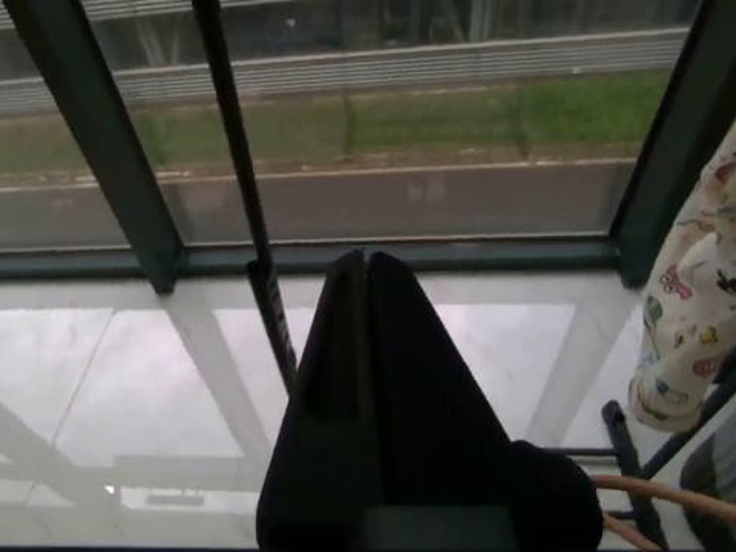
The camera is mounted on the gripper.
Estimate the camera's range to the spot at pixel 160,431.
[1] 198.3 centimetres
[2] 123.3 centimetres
2
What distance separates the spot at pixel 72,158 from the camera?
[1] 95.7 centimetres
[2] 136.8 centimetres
2
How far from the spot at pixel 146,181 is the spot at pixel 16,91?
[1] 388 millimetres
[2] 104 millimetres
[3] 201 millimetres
1
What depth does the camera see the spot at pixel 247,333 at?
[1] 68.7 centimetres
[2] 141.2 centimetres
2
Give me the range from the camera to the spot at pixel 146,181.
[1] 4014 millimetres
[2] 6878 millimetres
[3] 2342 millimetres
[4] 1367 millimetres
4
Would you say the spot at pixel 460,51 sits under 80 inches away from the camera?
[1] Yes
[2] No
1
